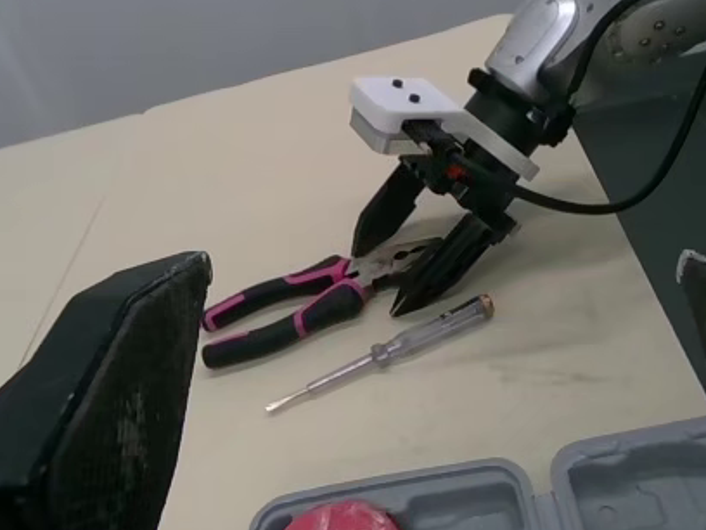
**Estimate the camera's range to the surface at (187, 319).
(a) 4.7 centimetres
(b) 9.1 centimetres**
b

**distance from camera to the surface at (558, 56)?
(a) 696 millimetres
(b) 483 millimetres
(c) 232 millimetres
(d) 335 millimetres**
d

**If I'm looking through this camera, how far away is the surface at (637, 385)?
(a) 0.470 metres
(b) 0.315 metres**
b

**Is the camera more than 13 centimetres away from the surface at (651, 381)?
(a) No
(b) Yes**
b

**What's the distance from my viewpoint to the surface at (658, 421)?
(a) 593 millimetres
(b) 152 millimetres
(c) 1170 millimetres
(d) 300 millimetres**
d

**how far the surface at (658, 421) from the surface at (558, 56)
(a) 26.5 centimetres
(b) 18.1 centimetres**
b

